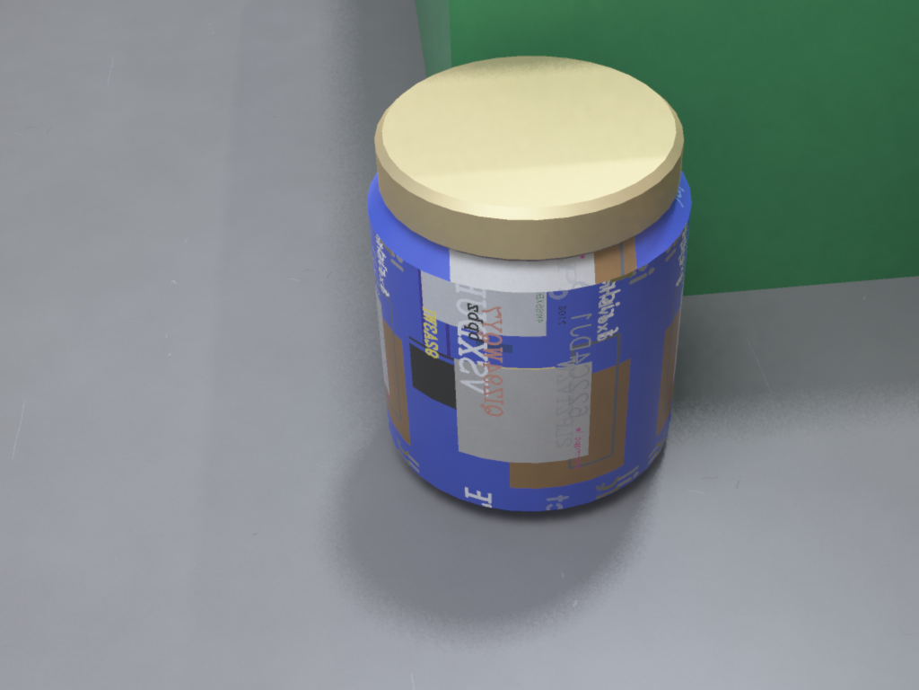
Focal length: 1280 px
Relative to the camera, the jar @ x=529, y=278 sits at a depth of 0.297 m.
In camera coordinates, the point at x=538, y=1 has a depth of 0.351 m.
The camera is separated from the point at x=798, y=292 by 0.422 m.
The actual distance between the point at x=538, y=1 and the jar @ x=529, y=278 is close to 0.096 m.
